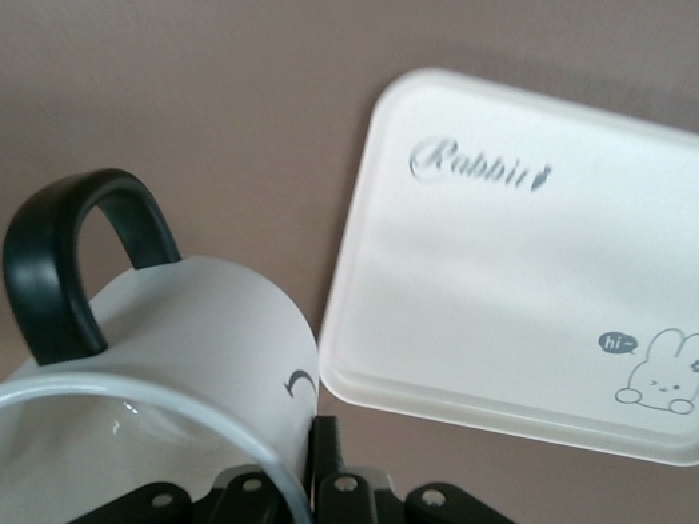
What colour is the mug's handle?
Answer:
Black
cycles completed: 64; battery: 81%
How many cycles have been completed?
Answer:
64 cycles
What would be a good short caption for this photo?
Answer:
A gripper holding a mug beside a rabbit tray
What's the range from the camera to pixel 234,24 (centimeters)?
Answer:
about 29.5 cm
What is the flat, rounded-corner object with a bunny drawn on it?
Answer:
It is a white tray with the word "Rabbit" printed on it.
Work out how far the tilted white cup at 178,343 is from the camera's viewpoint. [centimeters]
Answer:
about 12.1 cm
